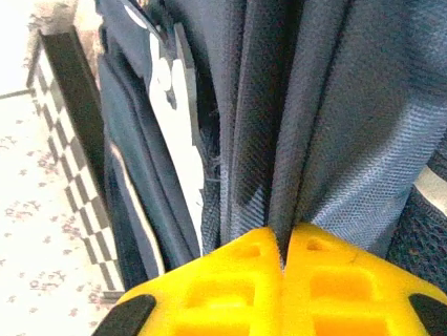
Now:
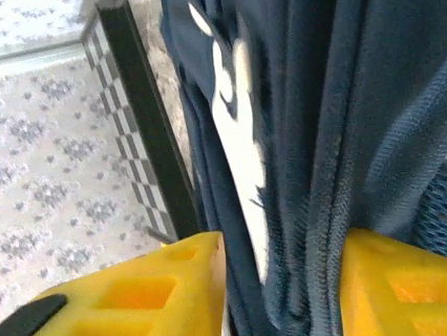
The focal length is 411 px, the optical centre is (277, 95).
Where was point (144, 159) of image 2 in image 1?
[93, 197]
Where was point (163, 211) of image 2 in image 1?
[118, 259]
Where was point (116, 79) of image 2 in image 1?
[62, 110]
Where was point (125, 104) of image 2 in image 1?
[71, 137]
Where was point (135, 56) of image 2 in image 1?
[82, 81]
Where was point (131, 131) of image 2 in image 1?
[79, 169]
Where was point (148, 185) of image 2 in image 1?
[100, 231]
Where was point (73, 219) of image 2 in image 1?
[13, 295]
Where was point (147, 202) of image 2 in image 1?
[100, 256]
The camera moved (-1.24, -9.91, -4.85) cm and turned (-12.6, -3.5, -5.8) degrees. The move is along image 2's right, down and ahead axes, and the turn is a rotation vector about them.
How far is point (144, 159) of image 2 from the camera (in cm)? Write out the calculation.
Same point in image 1: (93, 197)
Lens distortion: small
Corrected for the turn = (93, 197) rotated by (12.6, 3.5, 5.8) degrees = (122, 87)
Parallax in y = 87 - 159 = -72 px
Pixels from centre = 87 - 95 = -8 px
Depth = (focal length * move down - pixels from centre * move ahead) / parallax = (411 * (-9.91) - (-8) * (-4.85)) / (-72) = (-4073.01 - 38.8) / (-72) = -4111.81 / (-72) = 57.1 cm
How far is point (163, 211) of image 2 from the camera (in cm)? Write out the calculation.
Same point in image 1: (118, 259)
Lens distortion: small
Corrected for the turn = (118, 259) rotated by (12.6, 3.5, 5.8) degrees = (144, 145)
Parallax in y = 145 - 211 = -66 px
Pixels from centre = 145 - 95 = 50 px
Depth = (focal length * move down - pixels from centre * move ahead) / parallax = (411 * (-9.91) - 50 * (-4.85)) / (-66) = (-4073.01 - (-242.5)) / (-66) = -3830.51 / (-66) = 58.0 cm
